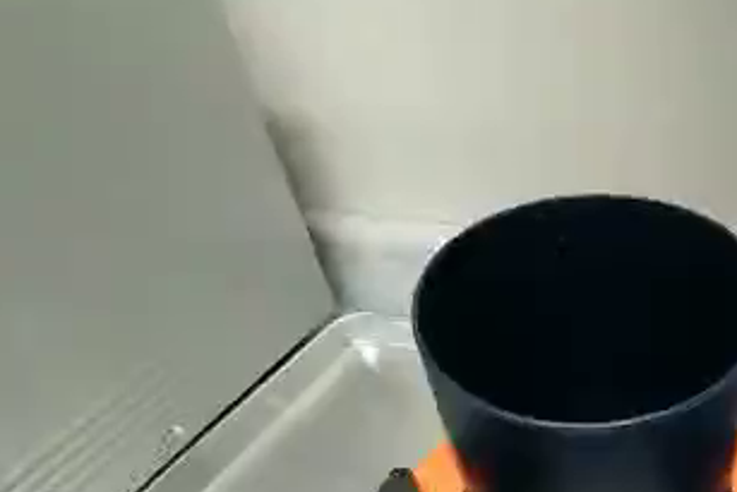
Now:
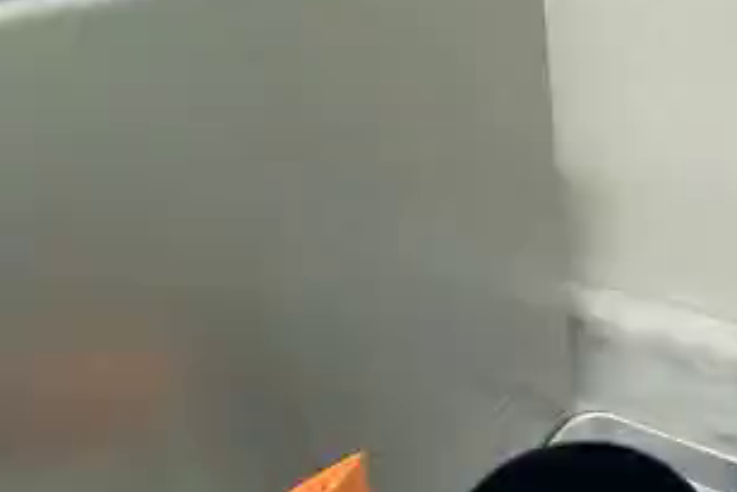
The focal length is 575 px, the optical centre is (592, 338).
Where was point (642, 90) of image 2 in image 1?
[328, 47]
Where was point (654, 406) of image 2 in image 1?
[400, 303]
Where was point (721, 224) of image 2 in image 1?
[413, 148]
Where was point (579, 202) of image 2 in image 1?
[310, 143]
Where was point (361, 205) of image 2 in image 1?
[58, 128]
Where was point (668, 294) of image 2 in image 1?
[395, 211]
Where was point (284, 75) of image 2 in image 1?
out of view
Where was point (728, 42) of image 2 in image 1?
[375, 7]
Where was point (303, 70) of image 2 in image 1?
out of view
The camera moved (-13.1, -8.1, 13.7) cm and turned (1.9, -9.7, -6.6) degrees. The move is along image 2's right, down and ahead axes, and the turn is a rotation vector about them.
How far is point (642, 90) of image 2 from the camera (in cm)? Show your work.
In image 1: (328, 47)
Lens distortion: small
With the camera's turn undone = (328, 47) rotated by (-1.9, 9.7, 6.6) degrees = (472, 65)
Disparity in x = 472 − 642 = -170 px
Pixels from centre = 472 − 592 = -120 px
Depth = (focal length × move right − pixels from centre × move ahead) / disparity = (575 × (-13.1) − (-120) × 13.7) / (-170) = (-7532.5 − (-1644)) / (-170) = -5888.5 / (-170) = 34.6 cm
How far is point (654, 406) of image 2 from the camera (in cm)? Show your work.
In image 1: (400, 303)
Lens distortion: small
With the camera's turn undone = (400, 303) rotated by (-1.9, 9.7, 6.6) degrees = (507, 308)
Disparity in x = 507 − 654 = -147 px
Pixels from centre = 507 − 592 = -85 px
Depth = (focal length × move right − pixels from centre × move ahead) / disparity = (575 × (-13.1) − (-85) × 13.7) / (-147) = (-7532.5 − (-1164.5)) / (-147) = -6368 / (-147) = 43.3 cm
